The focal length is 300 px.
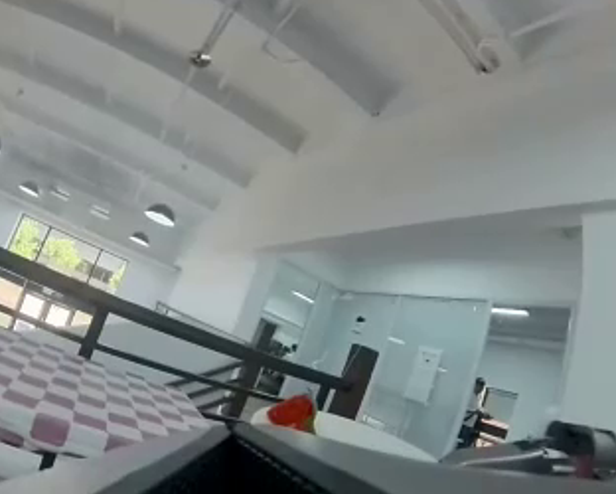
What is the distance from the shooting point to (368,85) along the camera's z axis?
3.248 meters

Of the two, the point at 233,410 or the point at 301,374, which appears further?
the point at 233,410

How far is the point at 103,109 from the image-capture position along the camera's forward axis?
410.3 cm

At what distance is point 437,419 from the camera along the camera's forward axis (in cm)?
337.8

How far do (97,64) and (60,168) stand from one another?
11.030ft

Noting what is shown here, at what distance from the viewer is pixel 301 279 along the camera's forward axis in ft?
17.703

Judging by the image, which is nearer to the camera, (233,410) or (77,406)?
(77,406)

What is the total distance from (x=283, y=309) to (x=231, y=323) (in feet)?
3.615

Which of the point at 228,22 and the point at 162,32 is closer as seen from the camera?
the point at 228,22

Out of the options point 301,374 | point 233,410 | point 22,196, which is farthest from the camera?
point 22,196

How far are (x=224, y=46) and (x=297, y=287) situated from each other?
386.0 cm

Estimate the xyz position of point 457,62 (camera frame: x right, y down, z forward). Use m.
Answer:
(1.457, -1.715, 2.638)

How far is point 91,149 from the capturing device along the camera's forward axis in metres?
4.826

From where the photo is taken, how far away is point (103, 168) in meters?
5.481

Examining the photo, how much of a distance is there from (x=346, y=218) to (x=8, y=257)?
2761mm

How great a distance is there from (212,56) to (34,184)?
529.9cm

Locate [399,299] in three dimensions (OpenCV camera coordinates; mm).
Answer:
(1439, 784, 4712)

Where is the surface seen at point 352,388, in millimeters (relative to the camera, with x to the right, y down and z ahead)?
(360, 1014, 2091)

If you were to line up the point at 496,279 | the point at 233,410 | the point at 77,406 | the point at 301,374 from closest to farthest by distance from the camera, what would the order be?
the point at 77,406
the point at 301,374
the point at 233,410
the point at 496,279

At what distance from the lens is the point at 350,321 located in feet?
17.052

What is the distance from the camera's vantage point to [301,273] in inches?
212.28

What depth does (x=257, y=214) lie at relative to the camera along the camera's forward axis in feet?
15.335

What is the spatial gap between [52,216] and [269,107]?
5.562 meters
